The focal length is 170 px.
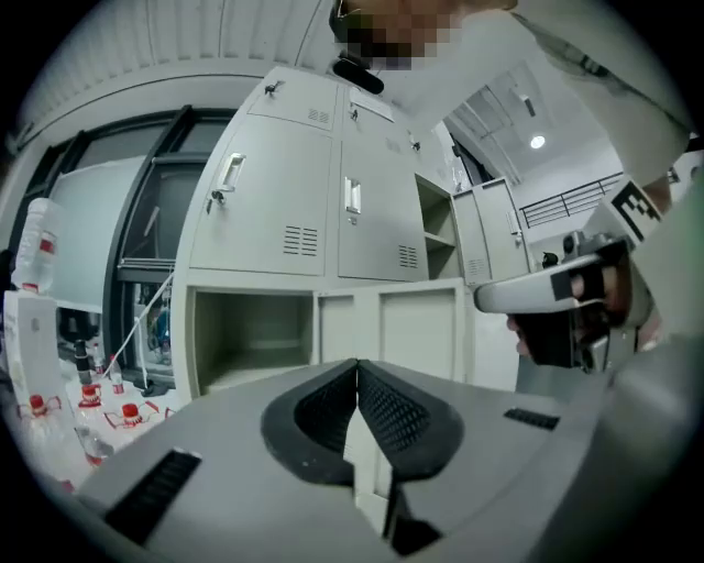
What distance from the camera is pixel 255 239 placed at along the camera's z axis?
280mm

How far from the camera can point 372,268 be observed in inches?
15.56

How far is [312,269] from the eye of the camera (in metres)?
0.329

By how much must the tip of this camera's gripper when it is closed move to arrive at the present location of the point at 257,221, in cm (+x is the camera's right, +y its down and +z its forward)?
(-19.5, -16.7, 17.4)

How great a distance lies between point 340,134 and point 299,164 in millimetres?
190

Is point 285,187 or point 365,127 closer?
point 285,187

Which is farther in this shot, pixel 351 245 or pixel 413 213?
pixel 413 213

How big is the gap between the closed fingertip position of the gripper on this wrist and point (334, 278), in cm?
25.1

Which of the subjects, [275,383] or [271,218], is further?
[271,218]

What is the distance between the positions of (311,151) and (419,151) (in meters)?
0.504

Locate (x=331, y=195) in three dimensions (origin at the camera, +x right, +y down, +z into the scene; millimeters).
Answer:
(-55, -200, 361)

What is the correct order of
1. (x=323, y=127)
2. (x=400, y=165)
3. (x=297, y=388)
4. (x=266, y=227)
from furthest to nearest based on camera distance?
1. (x=400, y=165)
2. (x=323, y=127)
3. (x=266, y=227)
4. (x=297, y=388)

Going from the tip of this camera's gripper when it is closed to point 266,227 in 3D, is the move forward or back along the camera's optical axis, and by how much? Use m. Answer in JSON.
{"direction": "forward", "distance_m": 0.181}

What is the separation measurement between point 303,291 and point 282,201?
19.2 centimetres

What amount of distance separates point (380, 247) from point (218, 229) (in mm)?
355

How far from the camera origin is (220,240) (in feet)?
0.817

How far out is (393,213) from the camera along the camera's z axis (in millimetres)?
446

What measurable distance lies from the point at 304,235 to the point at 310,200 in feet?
0.279

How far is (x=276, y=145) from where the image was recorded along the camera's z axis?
306 mm

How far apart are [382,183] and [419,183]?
0.771 ft

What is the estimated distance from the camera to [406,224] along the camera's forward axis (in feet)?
1.530

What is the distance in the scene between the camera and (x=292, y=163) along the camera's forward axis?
1.054 ft

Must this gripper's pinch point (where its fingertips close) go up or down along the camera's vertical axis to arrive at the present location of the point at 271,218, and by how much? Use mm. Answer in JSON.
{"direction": "up", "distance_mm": 176}

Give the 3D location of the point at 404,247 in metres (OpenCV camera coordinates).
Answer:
(0.139, -0.092, 0.452)

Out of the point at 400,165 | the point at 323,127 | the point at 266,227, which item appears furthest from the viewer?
the point at 400,165

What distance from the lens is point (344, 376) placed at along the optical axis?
90 mm

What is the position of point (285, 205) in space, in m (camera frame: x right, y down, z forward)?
(-0.143, -0.156, 0.310)
